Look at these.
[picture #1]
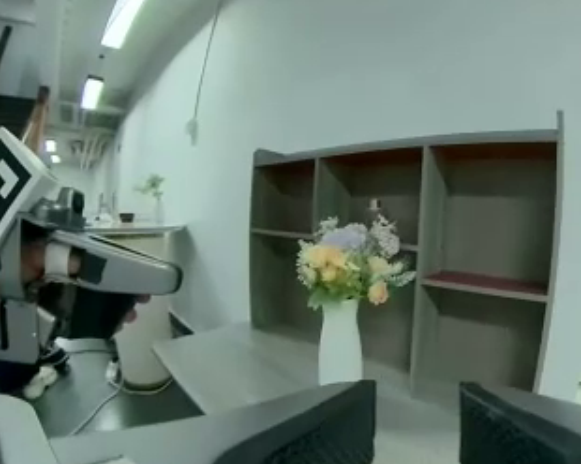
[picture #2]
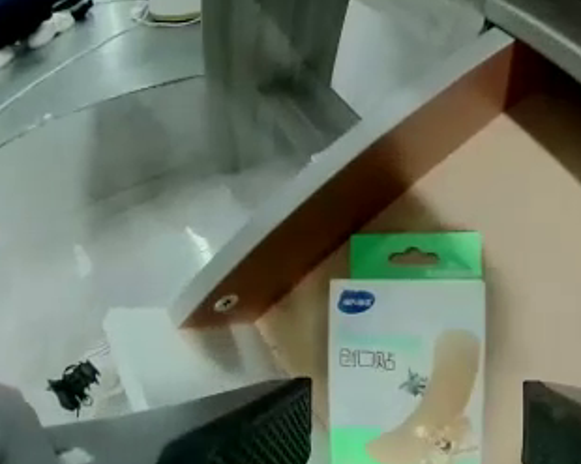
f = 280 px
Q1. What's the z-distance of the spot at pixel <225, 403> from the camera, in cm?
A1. Around 6.5cm

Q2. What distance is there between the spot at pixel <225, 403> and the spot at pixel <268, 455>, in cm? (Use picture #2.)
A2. Around 1.8cm

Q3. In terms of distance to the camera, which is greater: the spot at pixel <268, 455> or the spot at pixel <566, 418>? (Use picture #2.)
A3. The spot at pixel <268, 455>

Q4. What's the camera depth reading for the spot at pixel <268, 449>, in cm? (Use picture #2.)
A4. Around 6.5cm

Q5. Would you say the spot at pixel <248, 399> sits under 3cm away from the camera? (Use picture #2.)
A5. No

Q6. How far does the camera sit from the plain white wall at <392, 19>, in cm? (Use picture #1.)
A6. Around 70.6cm

